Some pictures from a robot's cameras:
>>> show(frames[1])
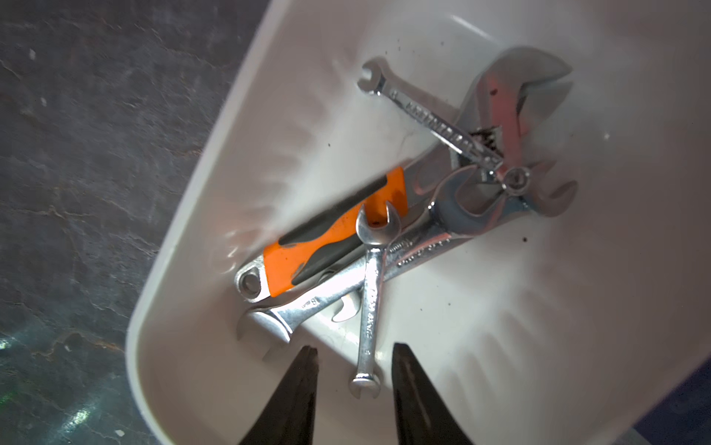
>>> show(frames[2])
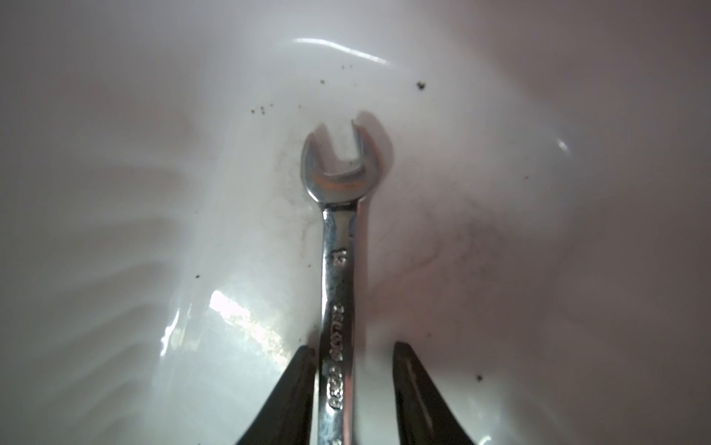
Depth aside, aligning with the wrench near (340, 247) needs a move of 0.2 inches to the left and 1.7 inches up.
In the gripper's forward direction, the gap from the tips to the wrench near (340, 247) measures 0.3 inches.
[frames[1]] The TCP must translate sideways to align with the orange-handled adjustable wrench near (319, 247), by 0.7 inches to the left.
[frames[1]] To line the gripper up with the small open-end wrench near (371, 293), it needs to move 0.4 inches to the right.
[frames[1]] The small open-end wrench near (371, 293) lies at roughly 5.7 inches from the camera.
